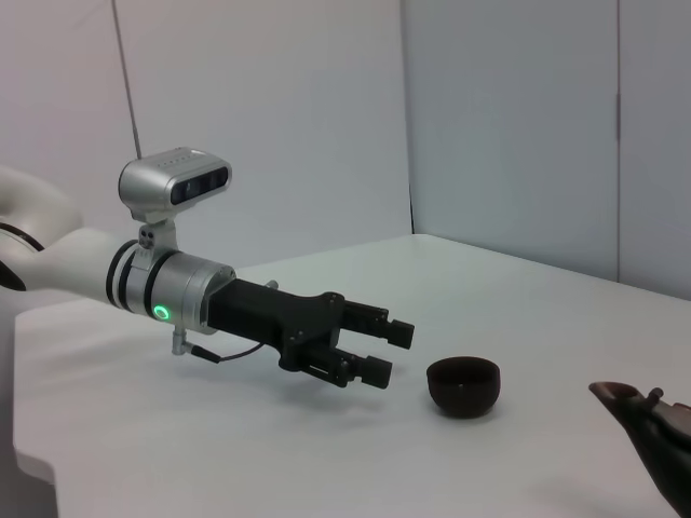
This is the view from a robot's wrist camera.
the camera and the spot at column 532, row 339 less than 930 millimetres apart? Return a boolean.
True
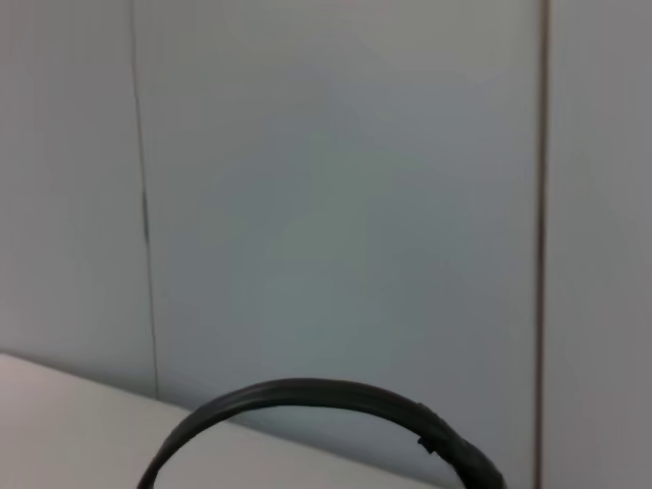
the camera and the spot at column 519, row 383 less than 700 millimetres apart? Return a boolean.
True
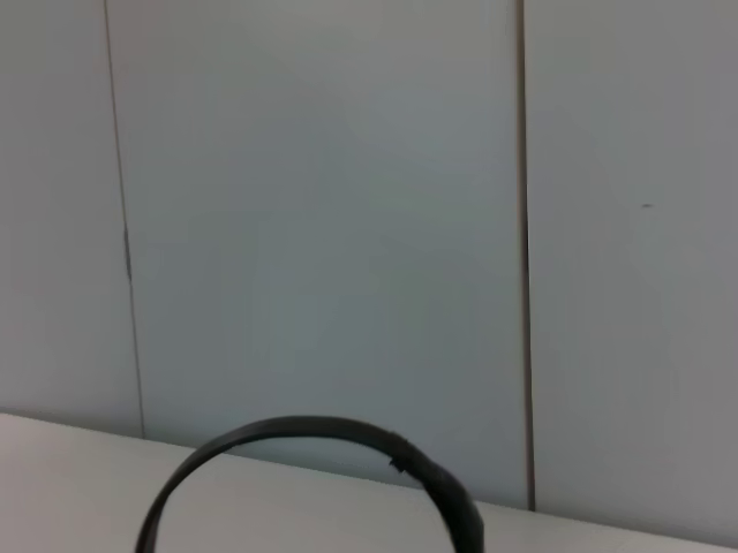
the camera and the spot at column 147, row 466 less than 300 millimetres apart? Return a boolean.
False
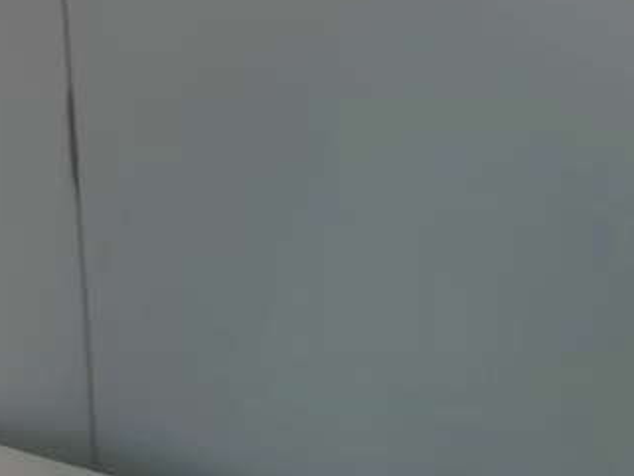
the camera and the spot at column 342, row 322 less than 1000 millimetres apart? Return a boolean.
True
